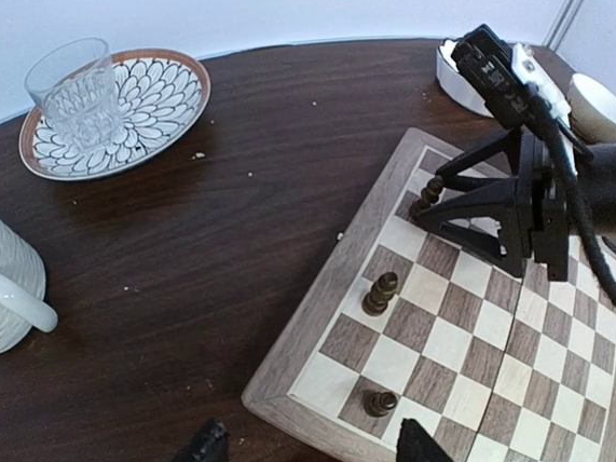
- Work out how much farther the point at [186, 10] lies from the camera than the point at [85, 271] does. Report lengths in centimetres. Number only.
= 12.3
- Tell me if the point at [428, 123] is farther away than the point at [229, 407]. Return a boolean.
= True
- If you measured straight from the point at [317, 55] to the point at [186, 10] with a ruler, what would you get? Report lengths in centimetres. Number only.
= 17.9
